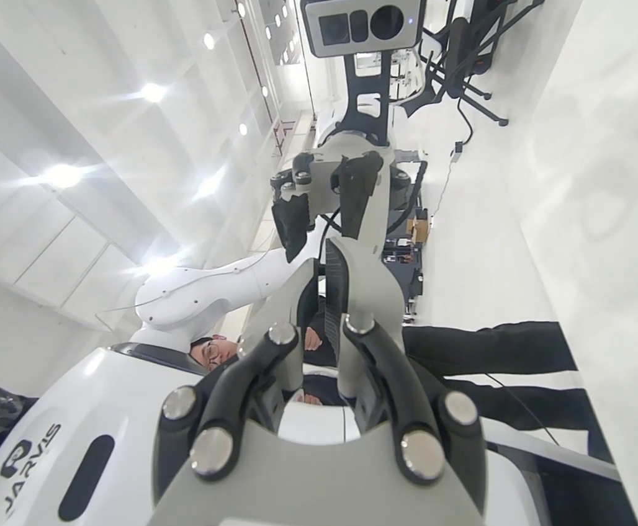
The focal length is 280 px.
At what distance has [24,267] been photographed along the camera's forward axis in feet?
9.37

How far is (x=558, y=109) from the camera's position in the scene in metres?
0.29

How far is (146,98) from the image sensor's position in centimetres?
377.1

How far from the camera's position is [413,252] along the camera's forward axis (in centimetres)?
438.0

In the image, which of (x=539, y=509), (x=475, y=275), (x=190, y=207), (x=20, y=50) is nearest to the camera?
(x=539, y=509)

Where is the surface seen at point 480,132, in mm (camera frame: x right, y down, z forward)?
(1368, -1113, 2312)

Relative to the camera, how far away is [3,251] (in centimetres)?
271.0

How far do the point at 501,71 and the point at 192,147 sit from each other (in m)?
4.21

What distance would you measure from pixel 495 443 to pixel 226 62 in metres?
6.30

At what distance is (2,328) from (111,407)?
3811 mm

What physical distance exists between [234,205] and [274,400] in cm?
561.0

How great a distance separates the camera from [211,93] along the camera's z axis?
15.464 feet

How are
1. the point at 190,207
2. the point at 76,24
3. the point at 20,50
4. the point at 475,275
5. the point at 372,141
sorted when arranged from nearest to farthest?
the point at 372,141 < the point at 475,275 < the point at 20,50 < the point at 76,24 < the point at 190,207

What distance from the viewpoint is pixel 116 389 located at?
34.7 centimetres

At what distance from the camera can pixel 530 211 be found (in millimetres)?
339

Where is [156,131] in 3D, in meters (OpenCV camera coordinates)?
(-2.331, -1.884, 3.910)

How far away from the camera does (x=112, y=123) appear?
3452mm

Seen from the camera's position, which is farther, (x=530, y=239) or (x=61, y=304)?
(x=61, y=304)

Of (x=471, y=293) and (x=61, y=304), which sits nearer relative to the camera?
(x=471, y=293)

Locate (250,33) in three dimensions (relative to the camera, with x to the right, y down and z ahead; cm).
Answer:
(-133.6, -447.7, 528.0)

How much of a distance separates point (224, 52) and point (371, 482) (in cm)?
642.8

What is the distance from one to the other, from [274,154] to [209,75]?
2060 millimetres

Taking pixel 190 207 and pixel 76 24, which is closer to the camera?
pixel 76 24
